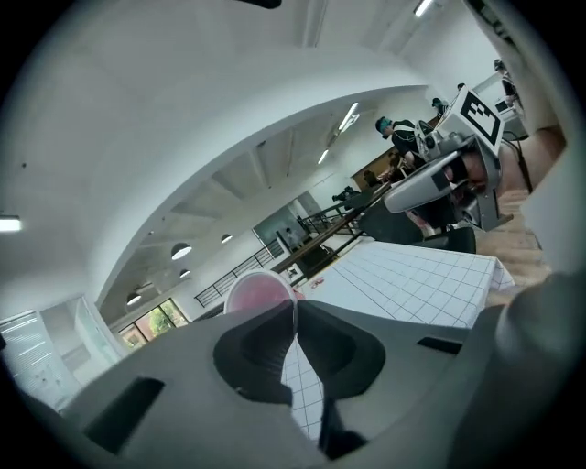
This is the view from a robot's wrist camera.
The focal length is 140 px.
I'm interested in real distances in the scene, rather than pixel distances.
how far apart pixel x=420, y=234 and pixel x=221, y=132
Tell me briefly.
Roughly 2.09 m in a straight line.
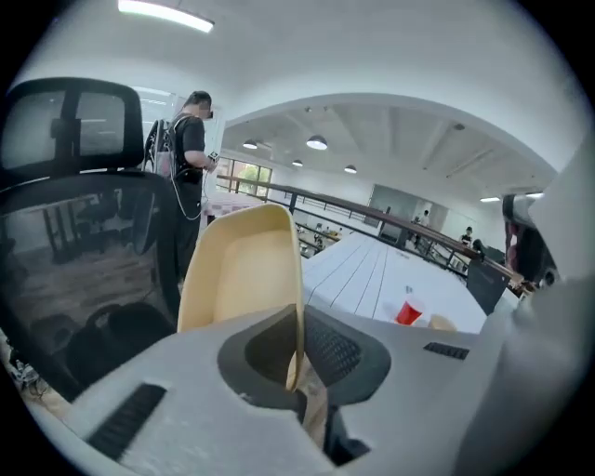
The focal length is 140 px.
how far apart pixel x=358, y=120 and pixel x=416, y=285
Tell me briefly.
Roughly 4.60 m in a straight line.
